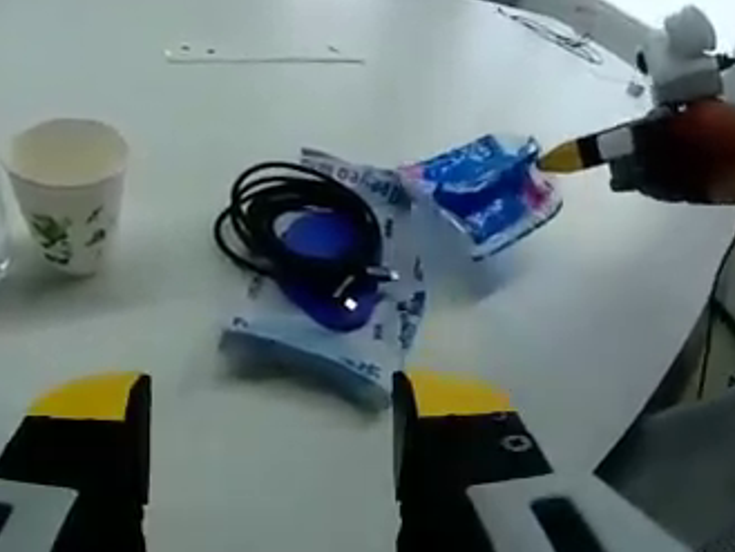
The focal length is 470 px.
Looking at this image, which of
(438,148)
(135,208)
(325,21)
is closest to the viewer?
(135,208)

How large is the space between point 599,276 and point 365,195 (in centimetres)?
25.5

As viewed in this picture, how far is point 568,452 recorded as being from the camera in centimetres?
28.3

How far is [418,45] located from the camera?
2.562 ft

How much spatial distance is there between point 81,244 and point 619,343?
418 mm

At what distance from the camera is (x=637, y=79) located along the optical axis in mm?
1451

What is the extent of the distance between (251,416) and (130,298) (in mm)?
102

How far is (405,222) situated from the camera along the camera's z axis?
38.1 centimetres

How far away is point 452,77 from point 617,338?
1.662ft

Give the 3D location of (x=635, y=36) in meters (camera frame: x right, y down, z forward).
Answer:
(1.486, -1.114, 1.965)

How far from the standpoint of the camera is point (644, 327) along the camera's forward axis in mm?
401

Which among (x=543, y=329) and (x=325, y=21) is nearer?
(x=543, y=329)

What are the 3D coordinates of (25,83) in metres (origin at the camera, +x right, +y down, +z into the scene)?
(-0.345, -0.183, 0.357)

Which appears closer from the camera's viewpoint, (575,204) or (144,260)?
(144,260)

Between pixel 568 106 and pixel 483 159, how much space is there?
57.6cm

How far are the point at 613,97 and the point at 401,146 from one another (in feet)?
2.845

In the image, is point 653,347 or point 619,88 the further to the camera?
point 619,88

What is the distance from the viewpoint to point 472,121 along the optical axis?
0.595 m

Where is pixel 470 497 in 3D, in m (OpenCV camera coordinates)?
(0.020, 0.040, 0.077)

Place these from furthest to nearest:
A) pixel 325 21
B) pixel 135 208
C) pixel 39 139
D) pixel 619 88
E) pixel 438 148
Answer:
pixel 619 88
pixel 325 21
pixel 438 148
pixel 135 208
pixel 39 139

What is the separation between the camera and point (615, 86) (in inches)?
45.46

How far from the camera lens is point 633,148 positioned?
1.032ft

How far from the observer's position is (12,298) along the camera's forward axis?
0.221m
